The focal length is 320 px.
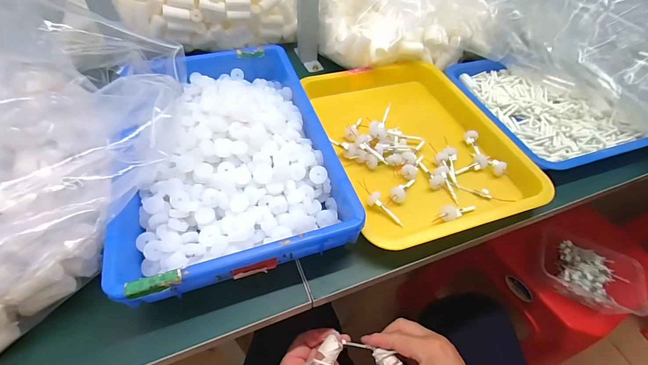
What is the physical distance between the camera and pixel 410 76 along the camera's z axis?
57.3 centimetres

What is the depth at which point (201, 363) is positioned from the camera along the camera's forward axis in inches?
35.88

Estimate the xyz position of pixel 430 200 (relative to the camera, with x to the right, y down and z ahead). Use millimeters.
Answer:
(138, 23, 415)

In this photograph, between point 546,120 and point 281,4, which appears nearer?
point 546,120

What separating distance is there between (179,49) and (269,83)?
159mm

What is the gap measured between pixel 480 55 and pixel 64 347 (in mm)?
720

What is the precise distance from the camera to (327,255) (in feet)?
1.228

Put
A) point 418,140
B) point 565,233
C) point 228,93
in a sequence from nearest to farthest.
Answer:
point 228,93
point 418,140
point 565,233

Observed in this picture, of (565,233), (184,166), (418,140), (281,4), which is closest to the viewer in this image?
(184,166)

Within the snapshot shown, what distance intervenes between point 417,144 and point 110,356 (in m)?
0.448

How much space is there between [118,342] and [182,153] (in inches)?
8.28

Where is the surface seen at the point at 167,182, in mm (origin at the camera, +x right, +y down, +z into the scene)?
(-181, 0, 372)

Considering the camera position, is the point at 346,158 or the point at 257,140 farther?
the point at 346,158

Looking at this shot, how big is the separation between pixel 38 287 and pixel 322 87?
0.432 m

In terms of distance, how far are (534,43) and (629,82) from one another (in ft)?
0.470

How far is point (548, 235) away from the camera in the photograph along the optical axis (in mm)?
624

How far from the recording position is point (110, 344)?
1.064ft

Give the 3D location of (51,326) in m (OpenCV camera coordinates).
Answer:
(-0.262, 0.138, 0.308)

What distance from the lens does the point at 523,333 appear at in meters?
0.653

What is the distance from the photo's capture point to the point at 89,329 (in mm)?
320

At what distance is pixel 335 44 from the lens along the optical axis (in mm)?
549

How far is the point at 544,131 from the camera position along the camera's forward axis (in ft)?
1.618

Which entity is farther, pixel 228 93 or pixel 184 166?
pixel 228 93
